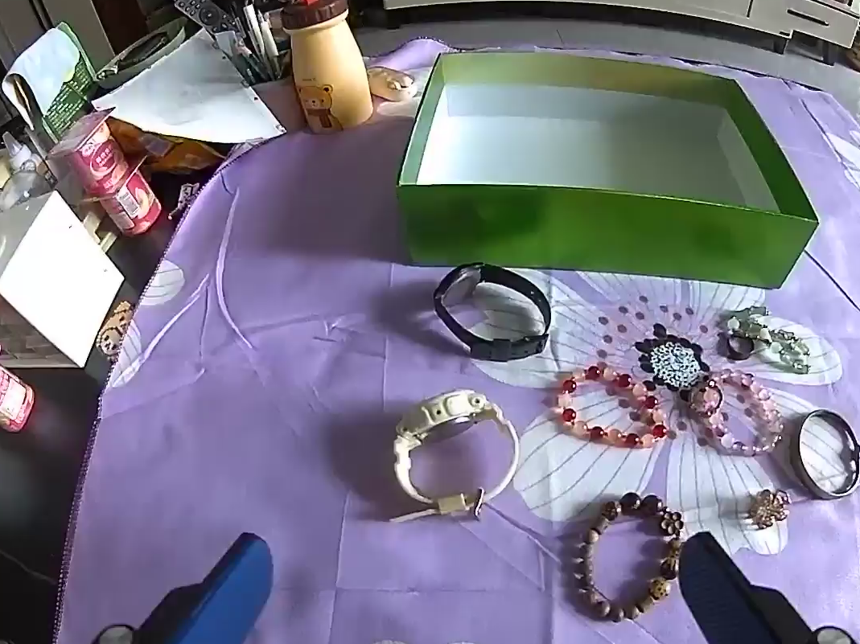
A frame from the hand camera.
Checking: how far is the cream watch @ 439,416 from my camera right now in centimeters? 24.0 centimetres, roughly.
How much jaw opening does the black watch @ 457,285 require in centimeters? About 7.0 centimetres, judging by the image.
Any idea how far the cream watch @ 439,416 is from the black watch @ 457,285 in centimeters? I get 10.2 centimetres.
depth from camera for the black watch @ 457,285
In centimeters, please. Somewhere near 30.5 centimetres.
